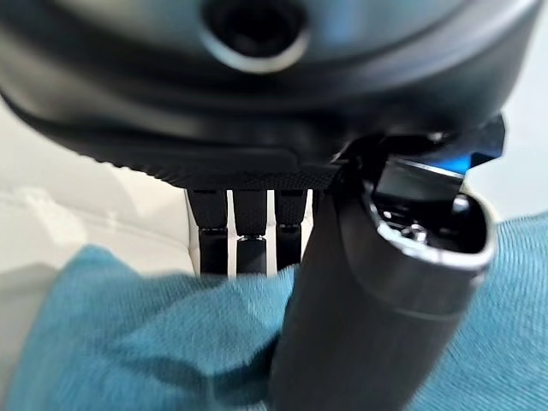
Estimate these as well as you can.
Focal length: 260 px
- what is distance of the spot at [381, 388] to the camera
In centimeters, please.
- 7.9 centimeters
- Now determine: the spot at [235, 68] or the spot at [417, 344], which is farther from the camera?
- the spot at [417, 344]
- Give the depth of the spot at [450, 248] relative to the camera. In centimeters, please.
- 6.4 centimeters
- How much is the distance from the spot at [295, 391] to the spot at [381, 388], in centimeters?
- 2.8 centimeters
